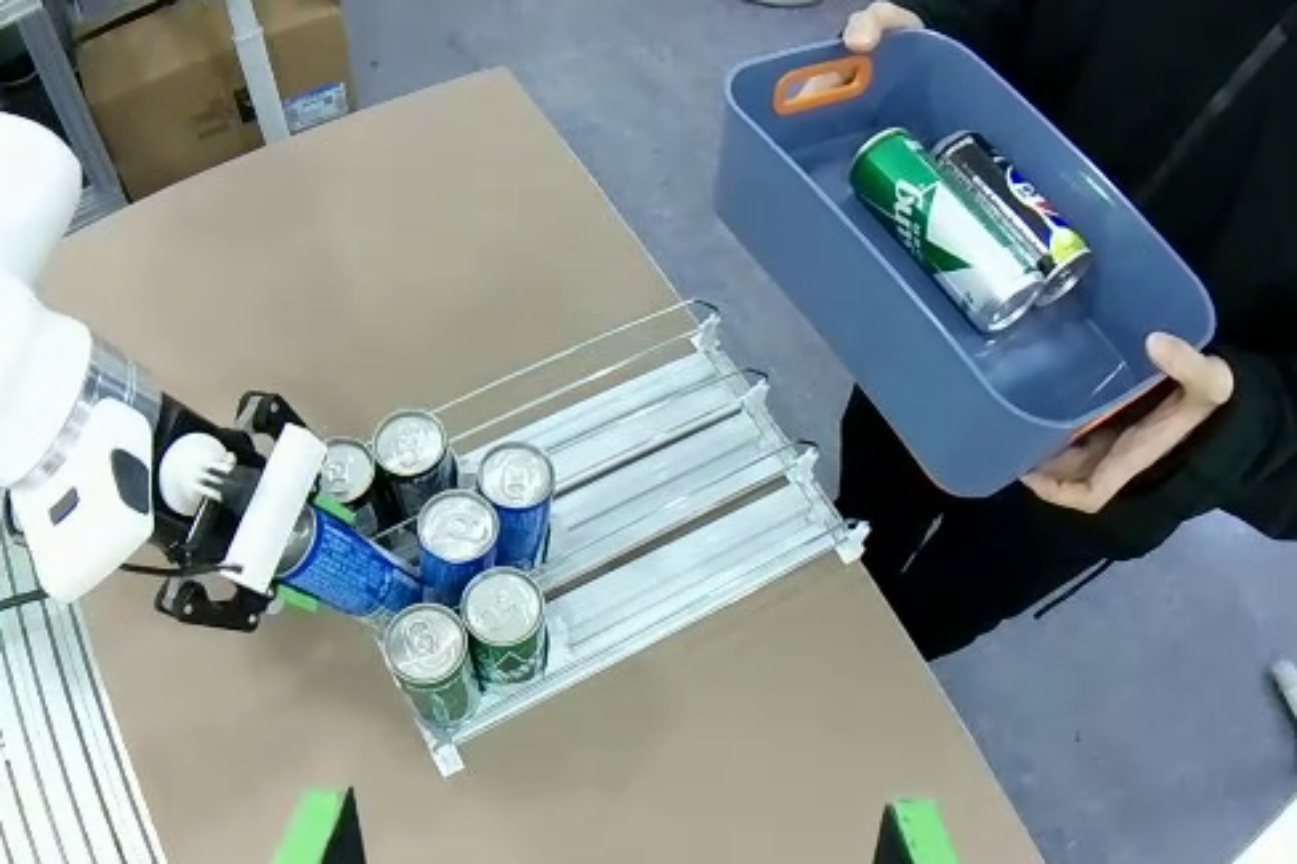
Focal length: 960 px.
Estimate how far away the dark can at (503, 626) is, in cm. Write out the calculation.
Real size: about 4.9 cm
Opposite edges: (466, 626), (546, 626)
Apparent size = 546 - 466 = 80 px
Depth = focal length * real size / apparent size = 960 * 4.9 / 80 = 58.8 cm
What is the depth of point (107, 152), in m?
1.784
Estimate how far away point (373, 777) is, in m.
0.682
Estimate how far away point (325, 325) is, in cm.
83.3
